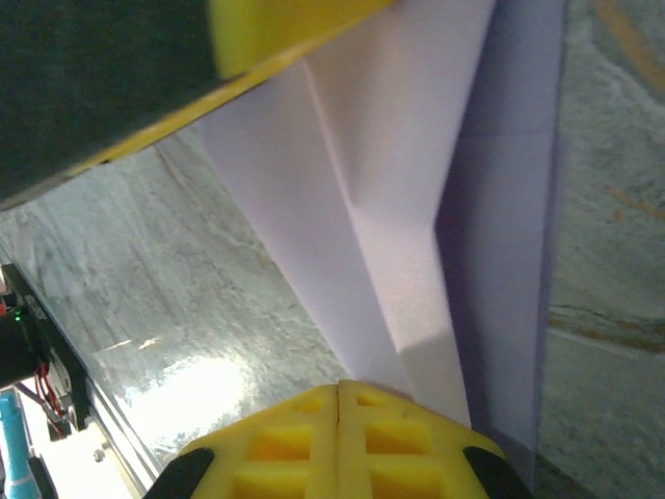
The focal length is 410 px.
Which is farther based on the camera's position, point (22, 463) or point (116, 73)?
point (22, 463)

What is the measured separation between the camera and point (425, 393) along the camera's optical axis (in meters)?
0.087

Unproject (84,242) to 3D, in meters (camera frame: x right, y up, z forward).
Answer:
(-0.142, 0.004, 0.229)

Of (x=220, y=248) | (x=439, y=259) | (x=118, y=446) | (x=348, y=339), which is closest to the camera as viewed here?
(x=439, y=259)

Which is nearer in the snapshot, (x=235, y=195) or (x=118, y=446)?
(x=235, y=195)

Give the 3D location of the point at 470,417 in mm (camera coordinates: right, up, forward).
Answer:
(27, -33, 80)

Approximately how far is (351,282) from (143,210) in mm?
110

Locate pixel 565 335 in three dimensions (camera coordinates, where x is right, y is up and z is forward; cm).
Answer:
(3.7, -1.4, 6.5)

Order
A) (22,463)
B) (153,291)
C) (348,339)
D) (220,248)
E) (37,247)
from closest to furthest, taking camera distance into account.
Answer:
(348,339) → (220,248) → (153,291) → (37,247) → (22,463)

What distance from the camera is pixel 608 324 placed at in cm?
6.0

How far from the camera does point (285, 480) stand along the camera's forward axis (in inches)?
2.30

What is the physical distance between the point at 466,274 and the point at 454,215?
0.44 inches

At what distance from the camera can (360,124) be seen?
8.2cm

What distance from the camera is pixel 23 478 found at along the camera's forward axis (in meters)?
0.667

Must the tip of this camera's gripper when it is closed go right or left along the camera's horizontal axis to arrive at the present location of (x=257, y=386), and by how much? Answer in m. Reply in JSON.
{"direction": "left", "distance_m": 0.027}

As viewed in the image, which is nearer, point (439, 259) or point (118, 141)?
point (118, 141)

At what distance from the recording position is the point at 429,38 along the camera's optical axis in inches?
2.68

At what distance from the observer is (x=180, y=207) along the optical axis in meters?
0.142

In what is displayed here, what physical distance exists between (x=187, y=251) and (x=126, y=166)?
0.052 meters

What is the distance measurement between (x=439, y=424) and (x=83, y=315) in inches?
10.70

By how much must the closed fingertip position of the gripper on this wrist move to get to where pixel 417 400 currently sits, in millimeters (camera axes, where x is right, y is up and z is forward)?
(17, 2, -5)

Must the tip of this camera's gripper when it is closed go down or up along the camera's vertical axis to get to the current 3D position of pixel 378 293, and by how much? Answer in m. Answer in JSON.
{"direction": "up", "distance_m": 0.026}

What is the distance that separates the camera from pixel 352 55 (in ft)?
0.261

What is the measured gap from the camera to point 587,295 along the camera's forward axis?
0.201 feet

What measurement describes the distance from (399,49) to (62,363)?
1.150ft

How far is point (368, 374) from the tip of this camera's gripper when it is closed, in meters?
0.010
